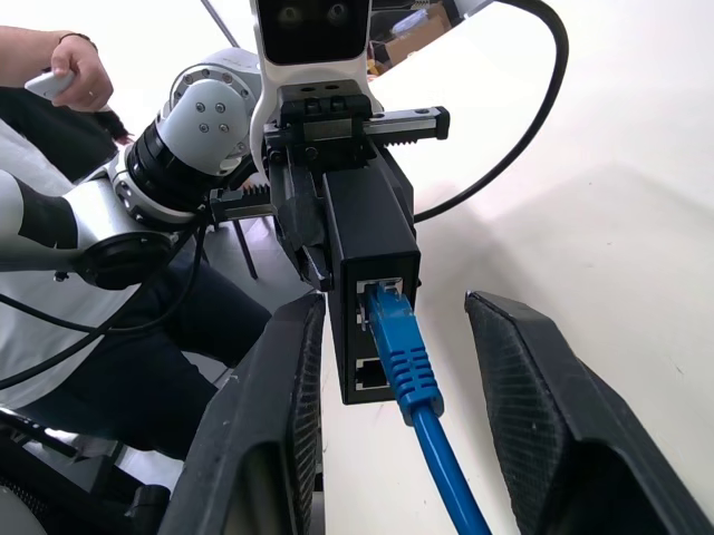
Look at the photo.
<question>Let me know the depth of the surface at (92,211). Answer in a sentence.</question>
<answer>From the look of it, the surface at (92,211) is 285 millimetres from the camera.</answer>
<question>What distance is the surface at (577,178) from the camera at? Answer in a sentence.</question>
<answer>From the look of it, the surface at (577,178) is 278 millimetres from the camera.</answer>
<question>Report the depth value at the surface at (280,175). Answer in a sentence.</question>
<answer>The camera is separated from the surface at (280,175) by 157 millimetres.</answer>
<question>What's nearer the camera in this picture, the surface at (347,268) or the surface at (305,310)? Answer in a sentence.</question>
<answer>When the surface at (347,268) and the surface at (305,310) are compared by distance to the camera, the closer is the surface at (305,310).</answer>
